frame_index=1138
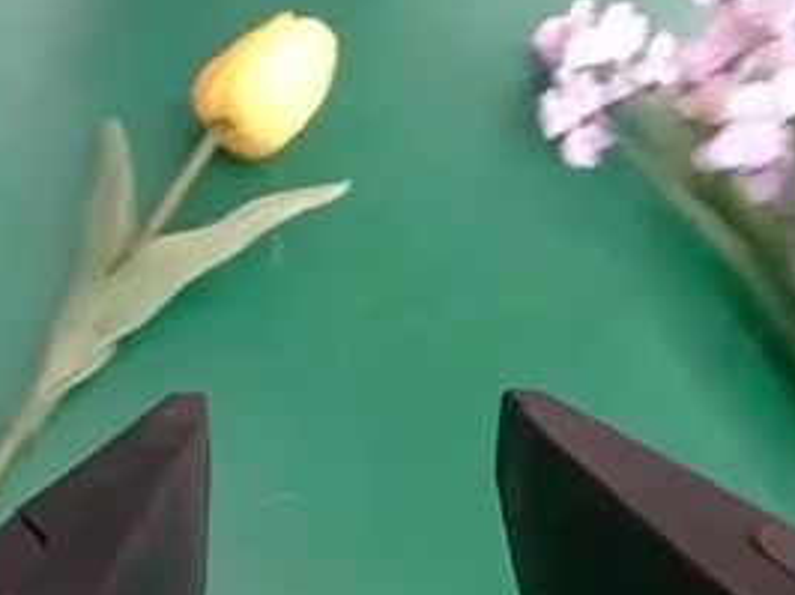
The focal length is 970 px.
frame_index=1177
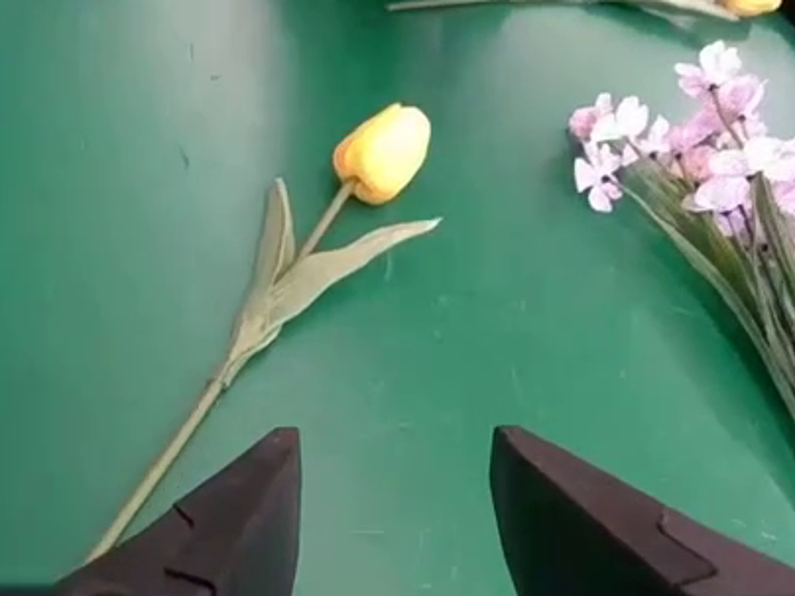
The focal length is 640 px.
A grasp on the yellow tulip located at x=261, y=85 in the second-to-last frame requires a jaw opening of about 3 centimeters.
